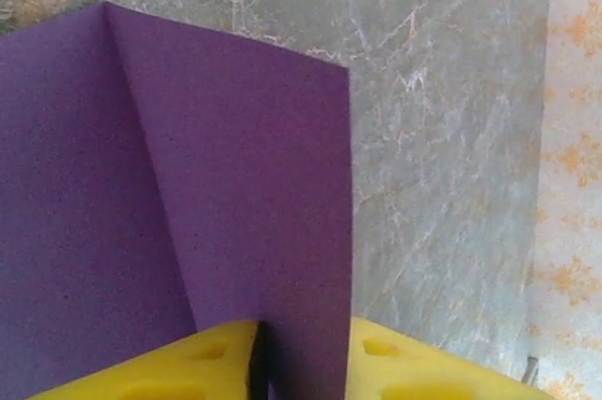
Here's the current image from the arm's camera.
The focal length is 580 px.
From the end effector fingertips to the sheet at [8, 252] it is 0.06 m.
